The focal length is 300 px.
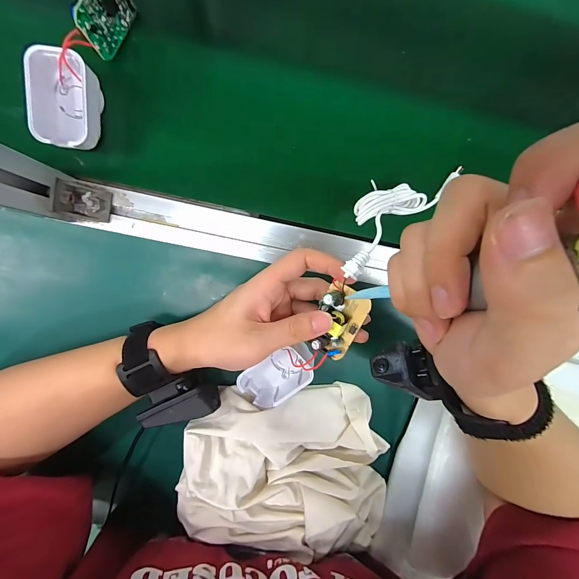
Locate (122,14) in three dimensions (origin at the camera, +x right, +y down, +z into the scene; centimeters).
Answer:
(-14.4, -23.7, 26.2)

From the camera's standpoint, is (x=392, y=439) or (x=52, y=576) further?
(x=392, y=439)

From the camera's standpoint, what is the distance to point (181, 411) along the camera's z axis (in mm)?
258

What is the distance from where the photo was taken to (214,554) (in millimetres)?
258

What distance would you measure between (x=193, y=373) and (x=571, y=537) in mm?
320

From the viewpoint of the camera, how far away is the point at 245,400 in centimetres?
28.1

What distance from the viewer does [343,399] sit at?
11.88 inches

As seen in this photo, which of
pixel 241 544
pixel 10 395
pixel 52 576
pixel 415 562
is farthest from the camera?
pixel 415 562

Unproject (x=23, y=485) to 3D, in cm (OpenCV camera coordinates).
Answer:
(-19.2, 14.1, 21.3)

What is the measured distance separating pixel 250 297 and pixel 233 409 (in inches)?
4.84

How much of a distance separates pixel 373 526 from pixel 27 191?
43.9cm

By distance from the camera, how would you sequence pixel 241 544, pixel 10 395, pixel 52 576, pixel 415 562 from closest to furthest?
pixel 52 576 → pixel 10 395 → pixel 241 544 → pixel 415 562

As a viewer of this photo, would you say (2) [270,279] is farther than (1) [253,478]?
No

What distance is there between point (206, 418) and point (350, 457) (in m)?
0.146

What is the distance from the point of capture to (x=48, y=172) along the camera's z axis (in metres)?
0.236

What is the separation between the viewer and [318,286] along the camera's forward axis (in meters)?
0.253

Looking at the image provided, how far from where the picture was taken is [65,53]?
0.779 ft

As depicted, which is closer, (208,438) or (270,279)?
(270,279)

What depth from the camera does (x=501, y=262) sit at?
0.087 m

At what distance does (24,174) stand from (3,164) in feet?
0.055

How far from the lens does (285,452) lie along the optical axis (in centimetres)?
26.8

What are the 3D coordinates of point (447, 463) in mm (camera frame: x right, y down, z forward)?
(161, 178, 302)

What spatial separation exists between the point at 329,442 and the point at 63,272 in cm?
30.4
